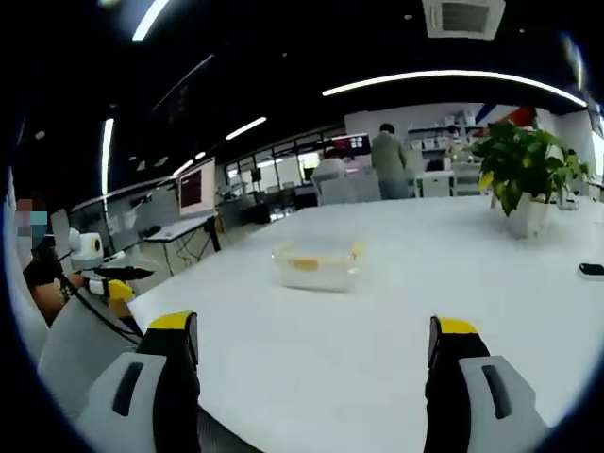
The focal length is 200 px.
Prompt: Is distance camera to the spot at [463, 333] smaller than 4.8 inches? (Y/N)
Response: Y

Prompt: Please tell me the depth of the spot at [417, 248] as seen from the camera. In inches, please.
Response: 17.9

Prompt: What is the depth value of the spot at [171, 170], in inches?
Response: 199.2

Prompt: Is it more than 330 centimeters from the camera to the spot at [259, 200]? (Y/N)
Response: Y

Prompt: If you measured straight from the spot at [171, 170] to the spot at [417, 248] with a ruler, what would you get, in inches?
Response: 270.1

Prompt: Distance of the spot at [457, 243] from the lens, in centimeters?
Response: 41.9

